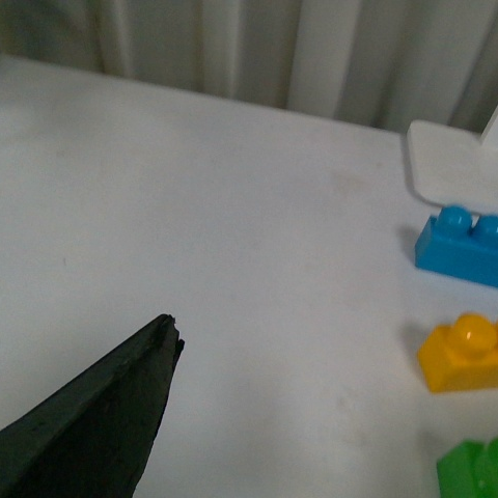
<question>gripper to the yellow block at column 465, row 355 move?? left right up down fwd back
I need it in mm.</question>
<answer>right by 87, down by 110 and forward by 106</answer>
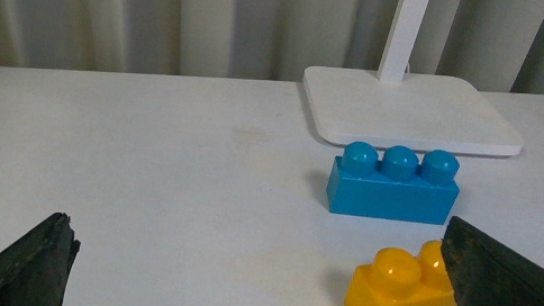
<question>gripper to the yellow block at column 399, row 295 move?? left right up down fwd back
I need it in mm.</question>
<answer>right by 97, down by 133 and forward by 99</answer>
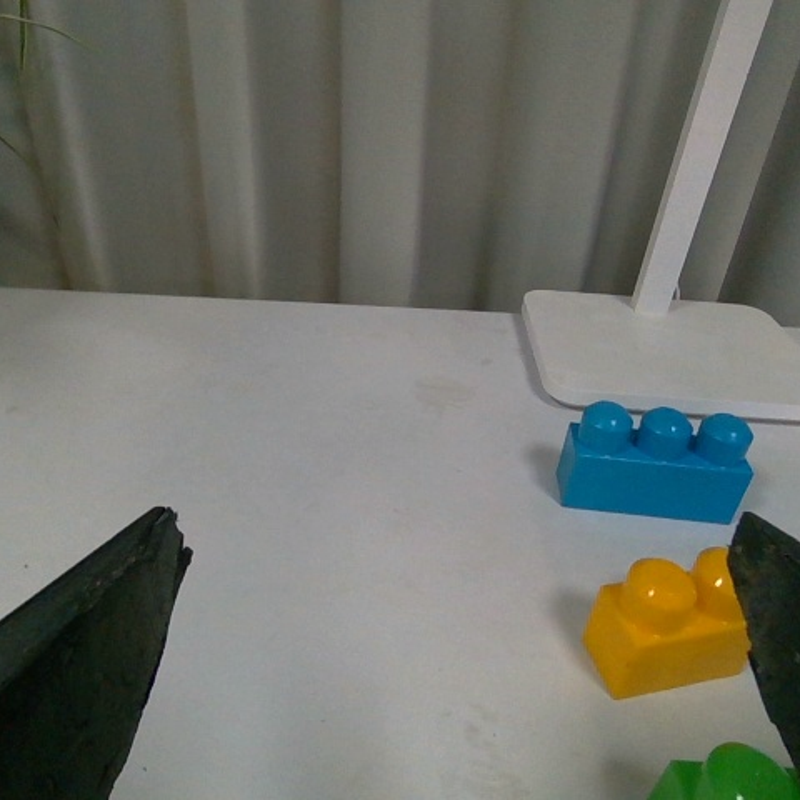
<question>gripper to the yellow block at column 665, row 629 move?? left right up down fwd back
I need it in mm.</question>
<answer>right by 98, down by 134 and forward by 99</answer>
